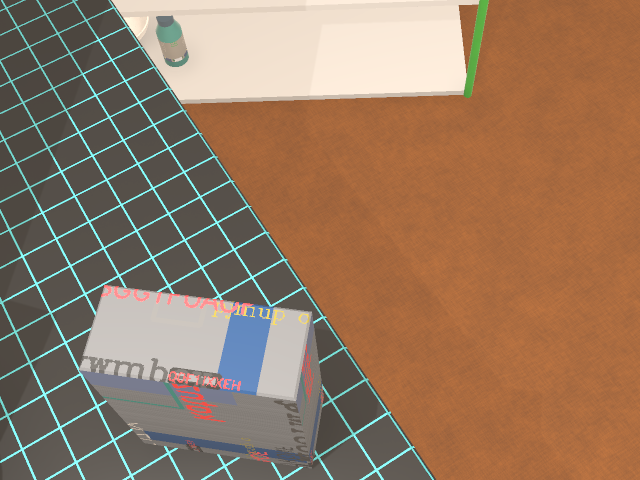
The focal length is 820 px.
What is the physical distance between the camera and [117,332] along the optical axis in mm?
265

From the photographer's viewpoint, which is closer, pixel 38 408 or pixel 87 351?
pixel 87 351

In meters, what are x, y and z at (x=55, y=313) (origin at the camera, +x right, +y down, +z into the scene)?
(-0.119, 0.033, 0.371)

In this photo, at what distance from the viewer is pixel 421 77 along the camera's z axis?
152.2 centimetres

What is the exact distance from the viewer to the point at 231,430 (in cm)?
29.8

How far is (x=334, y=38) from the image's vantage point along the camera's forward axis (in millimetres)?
1576

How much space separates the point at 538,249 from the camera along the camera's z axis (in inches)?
53.33

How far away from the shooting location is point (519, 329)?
128.9 cm

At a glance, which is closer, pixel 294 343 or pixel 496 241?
pixel 294 343

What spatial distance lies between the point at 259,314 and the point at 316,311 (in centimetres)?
10.1

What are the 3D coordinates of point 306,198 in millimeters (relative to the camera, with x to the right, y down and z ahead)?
(-23, -72, 1422)

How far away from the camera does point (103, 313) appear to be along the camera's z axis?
0.269 meters

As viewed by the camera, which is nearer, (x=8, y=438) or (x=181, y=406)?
(x=181, y=406)

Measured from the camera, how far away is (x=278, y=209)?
4.640ft

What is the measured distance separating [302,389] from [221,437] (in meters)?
0.060

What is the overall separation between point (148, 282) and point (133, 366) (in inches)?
4.71

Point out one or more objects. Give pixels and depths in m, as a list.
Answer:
- box (208, 373): 0.257 m

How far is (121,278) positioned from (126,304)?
0.111 m
